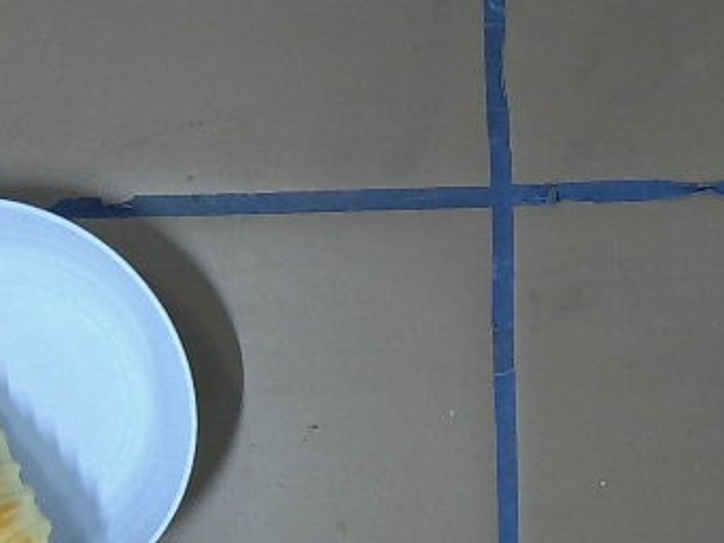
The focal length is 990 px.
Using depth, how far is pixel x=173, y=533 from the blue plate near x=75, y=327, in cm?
I get 11.5 centimetres.

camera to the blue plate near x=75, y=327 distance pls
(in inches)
Its depth is about 19.6 inches.

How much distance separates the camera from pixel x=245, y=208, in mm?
The depth is 479 millimetres.

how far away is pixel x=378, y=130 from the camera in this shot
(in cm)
Depth: 46.3 centimetres.

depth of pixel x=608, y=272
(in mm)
Roughly 454 millimetres.

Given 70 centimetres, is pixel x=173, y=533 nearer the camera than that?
Yes

